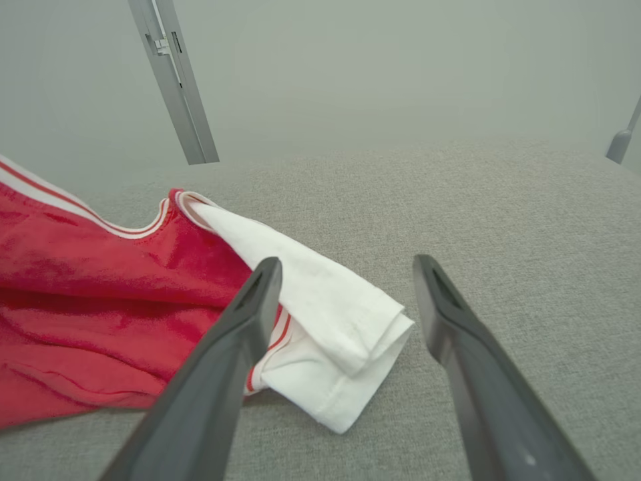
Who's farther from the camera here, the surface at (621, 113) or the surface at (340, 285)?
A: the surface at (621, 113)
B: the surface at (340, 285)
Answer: A
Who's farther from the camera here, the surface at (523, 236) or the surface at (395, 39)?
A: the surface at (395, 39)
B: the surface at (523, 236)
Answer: A
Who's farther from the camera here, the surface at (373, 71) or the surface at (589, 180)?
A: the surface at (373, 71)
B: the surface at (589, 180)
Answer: A
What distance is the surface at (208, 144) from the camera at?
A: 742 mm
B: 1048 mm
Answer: A
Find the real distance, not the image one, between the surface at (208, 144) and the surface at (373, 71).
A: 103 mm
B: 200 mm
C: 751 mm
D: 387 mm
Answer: D
